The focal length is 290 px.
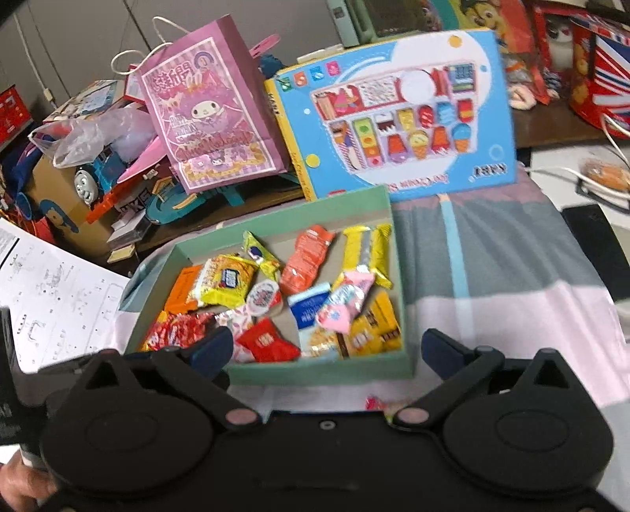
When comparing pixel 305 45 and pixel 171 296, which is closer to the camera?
pixel 171 296

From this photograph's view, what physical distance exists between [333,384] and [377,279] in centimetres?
12.3

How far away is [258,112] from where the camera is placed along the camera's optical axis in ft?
1.210

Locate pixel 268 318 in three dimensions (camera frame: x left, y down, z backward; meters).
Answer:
(0.071, 0.071, -0.348)

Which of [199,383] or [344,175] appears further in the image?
[344,175]

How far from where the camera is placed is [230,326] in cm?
35.4

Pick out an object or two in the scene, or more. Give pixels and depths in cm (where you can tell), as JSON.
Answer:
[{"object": "pink-and-white pouch", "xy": [345, 303], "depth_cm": 29.4}, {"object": "small pink wrapped sweet", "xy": [376, 404]}, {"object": "pink paper gift bag", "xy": [209, 118], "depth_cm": 37.6}, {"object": "blue ice-cream toy carton", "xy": [402, 114], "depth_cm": 35.2}, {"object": "long yellow wrapped bar", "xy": [366, 250], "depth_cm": 34.7}, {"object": "shallow mint-green cardboard box", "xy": [315, 372], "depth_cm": 24.6}]

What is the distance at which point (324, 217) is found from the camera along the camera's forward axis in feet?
1.382

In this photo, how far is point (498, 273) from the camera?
0.280 metres

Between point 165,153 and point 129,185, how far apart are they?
0.240 metres

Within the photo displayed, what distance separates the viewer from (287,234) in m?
0.444

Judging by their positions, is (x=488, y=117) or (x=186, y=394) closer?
(x=186, y=394)

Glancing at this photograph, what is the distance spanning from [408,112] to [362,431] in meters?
0.391

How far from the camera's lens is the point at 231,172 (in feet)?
1.531

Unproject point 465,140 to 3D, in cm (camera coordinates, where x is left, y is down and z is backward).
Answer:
(-19.5, -16.6, -35.2)

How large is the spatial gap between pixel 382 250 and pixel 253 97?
0.271 meters

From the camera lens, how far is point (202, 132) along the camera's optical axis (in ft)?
1.303

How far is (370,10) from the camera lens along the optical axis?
46.1 cm
